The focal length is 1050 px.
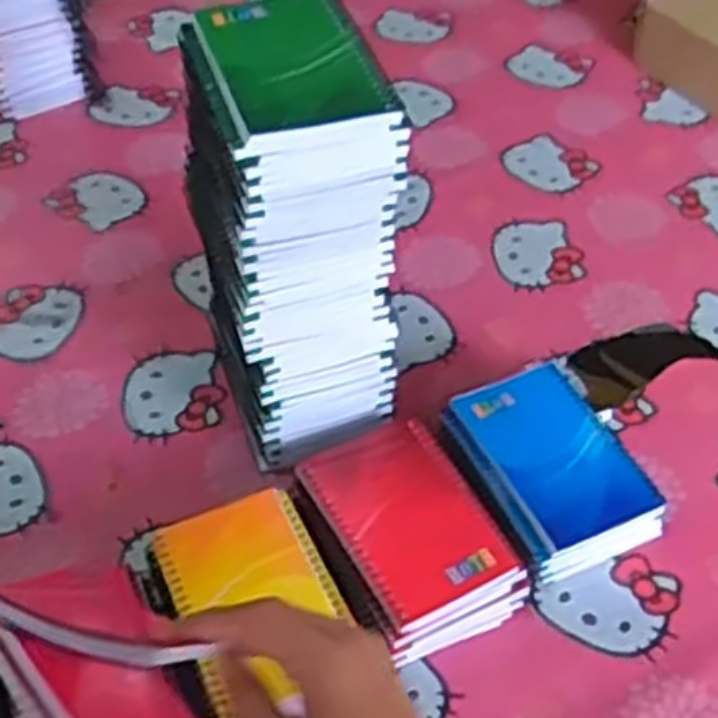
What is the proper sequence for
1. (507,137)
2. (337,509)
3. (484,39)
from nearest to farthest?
(337,509) → (507,137) → (484,39)

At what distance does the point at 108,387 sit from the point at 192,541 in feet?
0.632

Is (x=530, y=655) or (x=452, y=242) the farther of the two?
(x=452, y=242)

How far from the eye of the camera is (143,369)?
31.19 inches

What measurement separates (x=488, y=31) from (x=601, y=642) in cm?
72.9

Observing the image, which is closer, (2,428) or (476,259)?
(2,428)

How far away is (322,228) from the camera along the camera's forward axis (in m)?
0.568

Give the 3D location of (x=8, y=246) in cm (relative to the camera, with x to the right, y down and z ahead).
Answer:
(-29.9, -9.6, 89.0)

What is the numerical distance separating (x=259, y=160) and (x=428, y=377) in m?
0.304

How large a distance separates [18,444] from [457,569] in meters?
0.325

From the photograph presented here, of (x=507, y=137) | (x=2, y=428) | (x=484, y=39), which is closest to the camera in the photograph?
(x=2, y=428)

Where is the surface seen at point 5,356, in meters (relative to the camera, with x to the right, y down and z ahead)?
(-0.270, -0.002, 0.799)

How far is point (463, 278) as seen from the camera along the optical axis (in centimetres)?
85.8

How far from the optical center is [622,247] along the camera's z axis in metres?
0.891

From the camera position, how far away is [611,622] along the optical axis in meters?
0.650

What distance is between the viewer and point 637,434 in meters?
0.748

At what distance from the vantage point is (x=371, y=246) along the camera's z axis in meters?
0.594

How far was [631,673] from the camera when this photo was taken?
2.055 feet

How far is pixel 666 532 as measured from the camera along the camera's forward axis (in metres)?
0.691

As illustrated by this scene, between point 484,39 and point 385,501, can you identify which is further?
point 484,39

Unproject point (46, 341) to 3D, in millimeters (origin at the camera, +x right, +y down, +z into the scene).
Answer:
(-242, -13, 810)

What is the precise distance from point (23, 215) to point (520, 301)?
439 millimetres

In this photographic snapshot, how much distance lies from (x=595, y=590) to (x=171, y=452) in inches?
11.84
